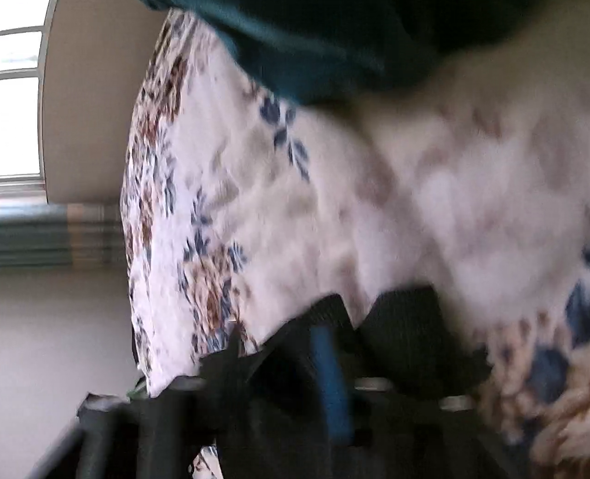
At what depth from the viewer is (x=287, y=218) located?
0.763ft

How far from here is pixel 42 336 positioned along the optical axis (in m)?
1.29

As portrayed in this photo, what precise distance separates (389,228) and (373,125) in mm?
66

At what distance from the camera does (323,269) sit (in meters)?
0.20

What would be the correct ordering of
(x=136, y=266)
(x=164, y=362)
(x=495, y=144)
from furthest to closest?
(x=136, y=266), (x=164, y=362), (x=495, y=144)

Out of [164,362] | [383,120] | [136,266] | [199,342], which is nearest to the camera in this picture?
[383,120]

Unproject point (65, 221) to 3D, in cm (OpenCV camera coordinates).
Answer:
(-130.3, -12.9, 122.4)

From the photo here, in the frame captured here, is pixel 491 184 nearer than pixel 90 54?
Yes

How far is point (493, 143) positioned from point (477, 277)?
0.216 ft

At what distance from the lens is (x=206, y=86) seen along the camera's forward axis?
359 millimetres

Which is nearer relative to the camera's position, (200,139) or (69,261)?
(200,139)

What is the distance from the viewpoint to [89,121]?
3.031 feet

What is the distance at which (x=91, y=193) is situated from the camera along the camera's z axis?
4.168 ft

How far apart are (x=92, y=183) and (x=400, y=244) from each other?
158.7 cm

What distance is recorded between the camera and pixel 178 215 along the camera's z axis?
433 mm

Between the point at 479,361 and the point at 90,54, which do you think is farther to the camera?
the point at 90,54

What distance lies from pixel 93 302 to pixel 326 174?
2160 mm

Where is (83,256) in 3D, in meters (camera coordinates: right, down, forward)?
(-1.392, 0.090, 1.497)

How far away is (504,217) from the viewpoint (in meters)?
0.11

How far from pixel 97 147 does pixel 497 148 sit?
4.761 ft

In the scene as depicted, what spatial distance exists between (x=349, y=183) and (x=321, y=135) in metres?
0.05

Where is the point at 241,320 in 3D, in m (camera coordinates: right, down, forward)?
(-0.056, 0.085, 0.287)

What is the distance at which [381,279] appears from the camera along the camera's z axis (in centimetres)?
16.5
